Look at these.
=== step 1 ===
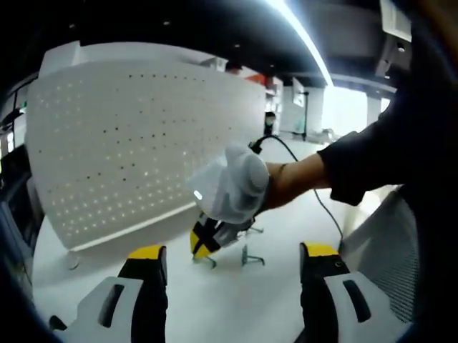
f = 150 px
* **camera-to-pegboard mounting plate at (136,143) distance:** 10.0 in.
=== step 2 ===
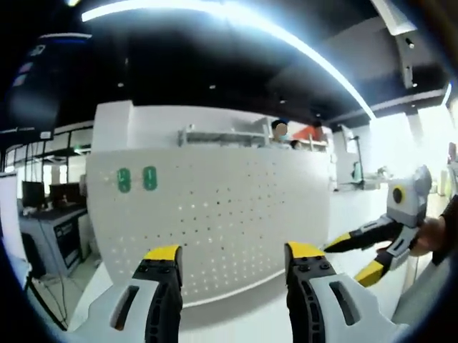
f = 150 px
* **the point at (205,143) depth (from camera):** 105.0 in.
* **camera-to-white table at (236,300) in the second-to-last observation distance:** 6.8 in.
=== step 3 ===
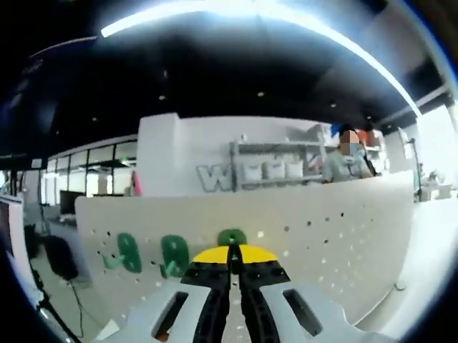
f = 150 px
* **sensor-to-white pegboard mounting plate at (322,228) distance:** 5.3 in.
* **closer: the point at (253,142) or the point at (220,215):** The point at (220,215).
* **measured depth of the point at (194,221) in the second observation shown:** 11.1 in.
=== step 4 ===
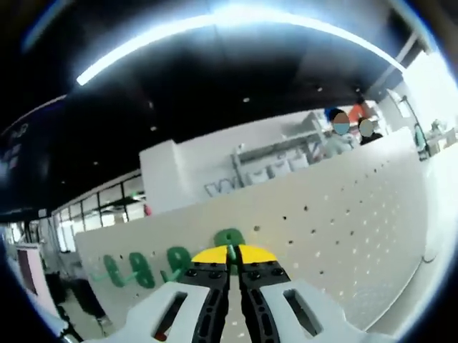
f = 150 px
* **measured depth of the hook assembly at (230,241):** 4.6 in.
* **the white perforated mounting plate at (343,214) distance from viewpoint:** 5.0 in.
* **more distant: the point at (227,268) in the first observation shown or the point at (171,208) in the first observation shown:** The point at (171,208) in the first observation shown.
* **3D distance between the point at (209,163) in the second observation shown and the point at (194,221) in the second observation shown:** 4.7 in.
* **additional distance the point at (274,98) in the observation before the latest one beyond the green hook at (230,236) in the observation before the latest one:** 85.6 in.
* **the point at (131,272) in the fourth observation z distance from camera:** 4.5 in.
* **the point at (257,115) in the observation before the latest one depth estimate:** 106.0 in.
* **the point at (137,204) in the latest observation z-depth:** 123.6 in.
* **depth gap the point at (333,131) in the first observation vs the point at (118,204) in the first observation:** 110.4 in.
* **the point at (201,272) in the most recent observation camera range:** 2.7 in.
